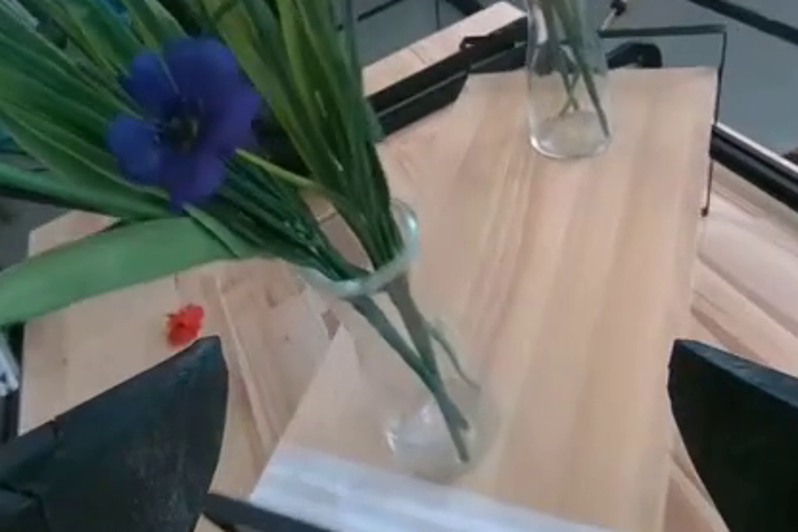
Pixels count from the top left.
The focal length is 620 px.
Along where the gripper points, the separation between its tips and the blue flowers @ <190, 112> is 3.9 cm.
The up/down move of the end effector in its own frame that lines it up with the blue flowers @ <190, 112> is 3.8 cm up.
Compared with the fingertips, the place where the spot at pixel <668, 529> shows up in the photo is lower.
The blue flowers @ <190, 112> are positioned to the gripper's left.
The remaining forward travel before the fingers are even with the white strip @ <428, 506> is 13.9 cm.
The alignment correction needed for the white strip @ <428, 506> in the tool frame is 0.2 cm right and 15.9 cm down.
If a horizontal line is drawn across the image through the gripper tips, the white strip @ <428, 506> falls below it.
